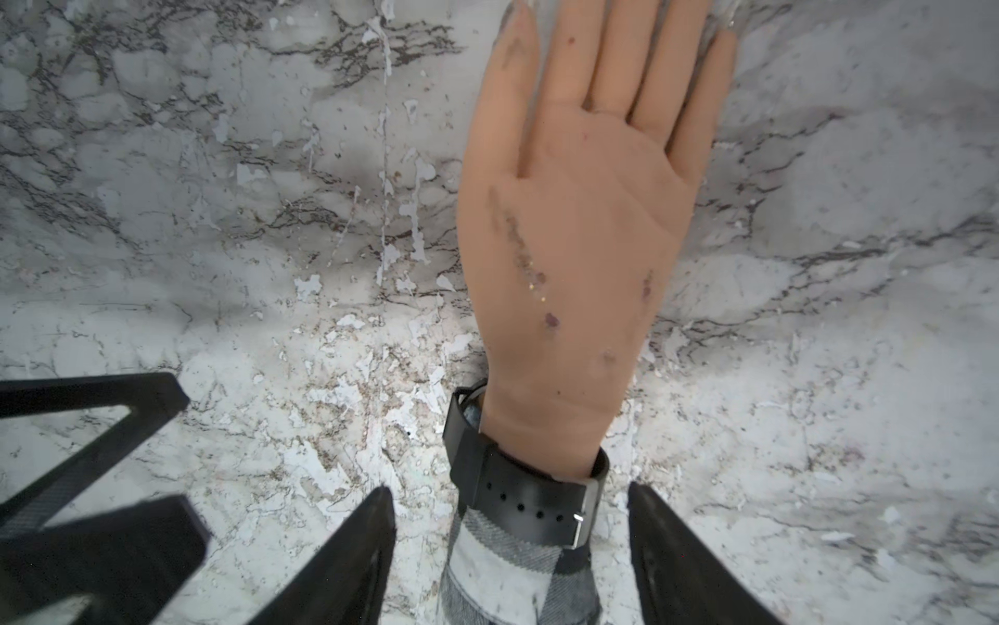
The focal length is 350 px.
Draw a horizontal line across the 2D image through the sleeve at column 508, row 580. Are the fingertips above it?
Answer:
yep
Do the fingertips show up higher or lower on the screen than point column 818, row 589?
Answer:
higher
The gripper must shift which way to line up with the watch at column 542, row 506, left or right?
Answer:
right
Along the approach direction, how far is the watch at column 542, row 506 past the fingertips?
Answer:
approximately 11mm
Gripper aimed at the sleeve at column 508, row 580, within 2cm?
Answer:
nope
